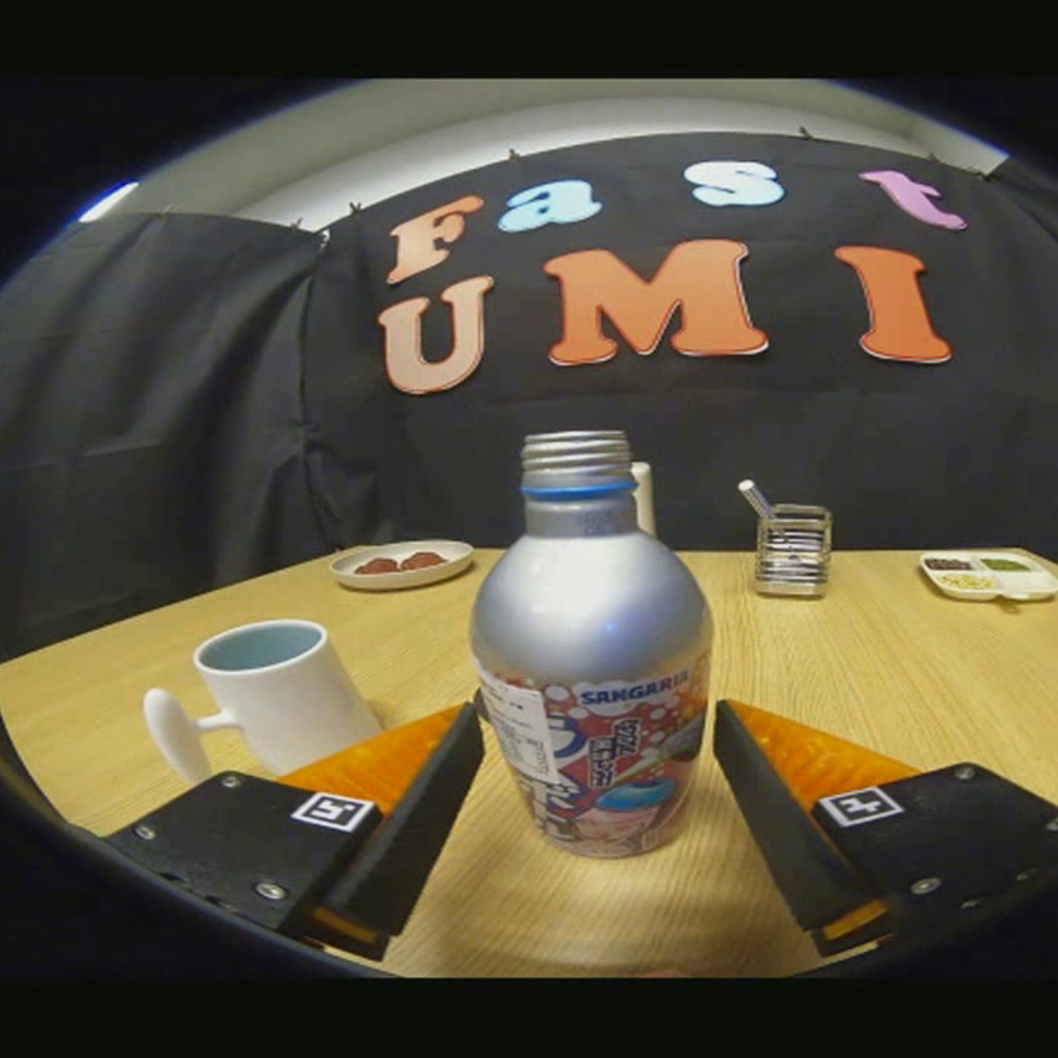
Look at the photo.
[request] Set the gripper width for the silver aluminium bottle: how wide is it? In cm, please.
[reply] ~6.6 cm
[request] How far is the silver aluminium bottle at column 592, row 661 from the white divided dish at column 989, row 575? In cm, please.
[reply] ~55.2 cm
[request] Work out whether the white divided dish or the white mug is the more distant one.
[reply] the white divided dish
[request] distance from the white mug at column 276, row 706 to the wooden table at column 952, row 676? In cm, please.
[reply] ~41.8 cm
